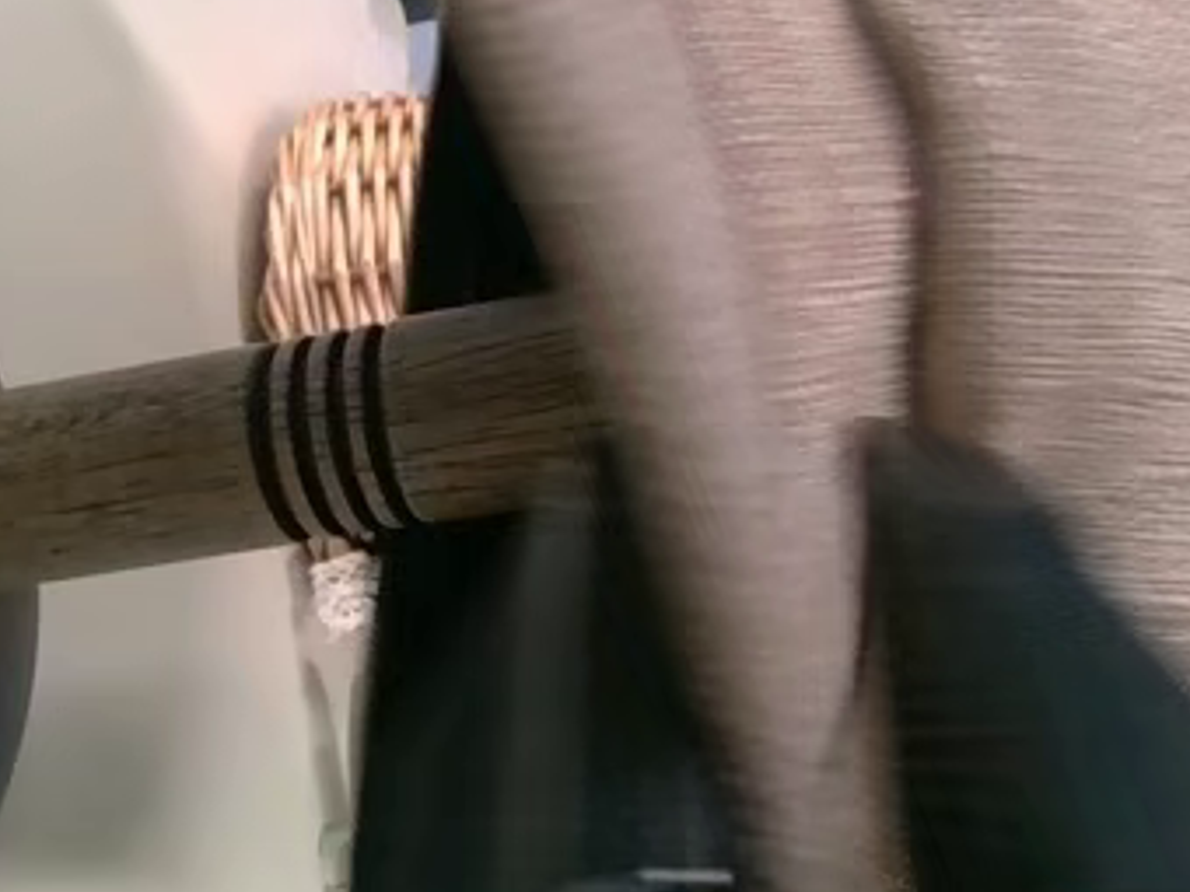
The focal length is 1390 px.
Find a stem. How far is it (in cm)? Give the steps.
Pixel: (159, 449)
Edge pixels: (169, 361), (203, 558)
Size in the image = sqrt((203 - 169)^2 + (558 - 361)^2) = 200 px
Real size ≈ 2.1 cm
Distance = focal length * real size / size in the image = 1390 * 2.1 / 200 = 14.6 cm
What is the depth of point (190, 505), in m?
0.14
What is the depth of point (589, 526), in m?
0.07
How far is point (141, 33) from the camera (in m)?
0.41
